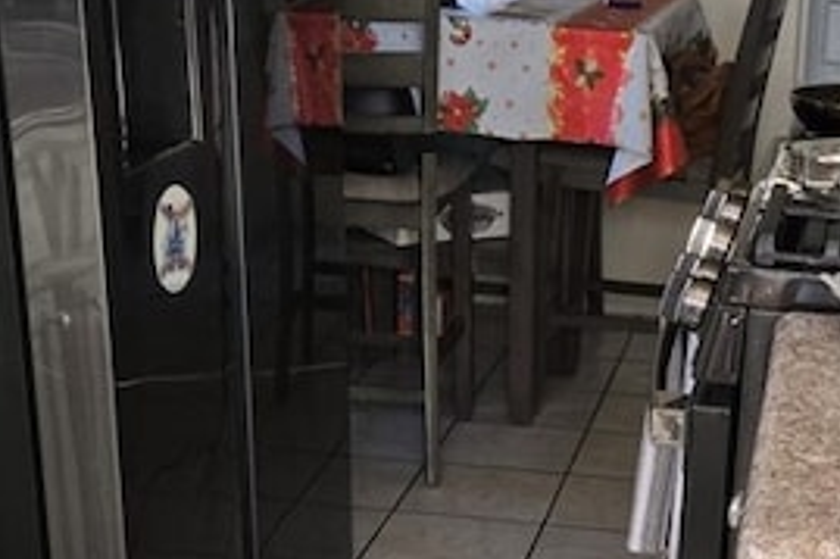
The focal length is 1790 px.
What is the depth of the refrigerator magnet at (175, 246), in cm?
230.9
